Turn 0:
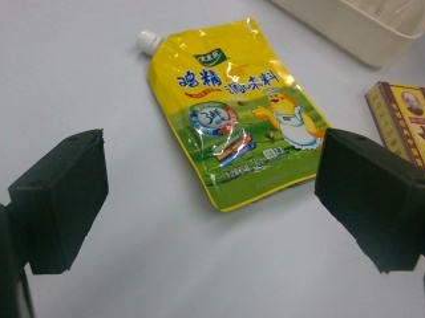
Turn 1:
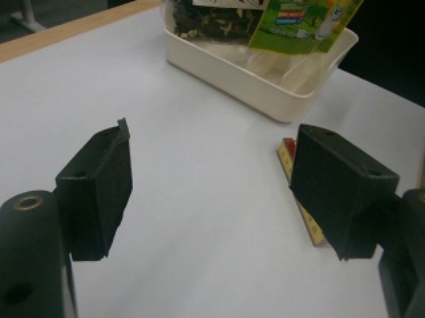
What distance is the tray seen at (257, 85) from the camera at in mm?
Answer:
Somewhere near 357 millimetres.
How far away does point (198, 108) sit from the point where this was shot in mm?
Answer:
That's 373 millimetres.
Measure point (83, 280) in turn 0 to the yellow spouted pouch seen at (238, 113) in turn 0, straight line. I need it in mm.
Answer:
Roughly 173 millimetres in a straight line.
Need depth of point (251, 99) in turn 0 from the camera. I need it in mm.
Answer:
Close to 271 millimetres.
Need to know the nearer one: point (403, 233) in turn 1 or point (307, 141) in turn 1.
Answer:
Point (403, 233) in turn 1 sits closer.
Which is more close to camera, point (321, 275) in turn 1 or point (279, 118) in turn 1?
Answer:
That's point (321, 275) in turn 1.
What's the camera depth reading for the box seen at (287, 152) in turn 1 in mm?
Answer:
322 millimetres from the camera.
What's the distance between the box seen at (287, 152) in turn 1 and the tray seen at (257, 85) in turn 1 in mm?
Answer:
Roughly 95 millimetres.
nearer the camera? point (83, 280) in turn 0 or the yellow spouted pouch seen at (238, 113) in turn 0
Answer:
Point (83, 280) in turn 0 is closest.
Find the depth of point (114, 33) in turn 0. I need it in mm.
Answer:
About 300 millimetres from the camera.
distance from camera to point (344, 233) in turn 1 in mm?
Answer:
Estimated at 84 millimetres.
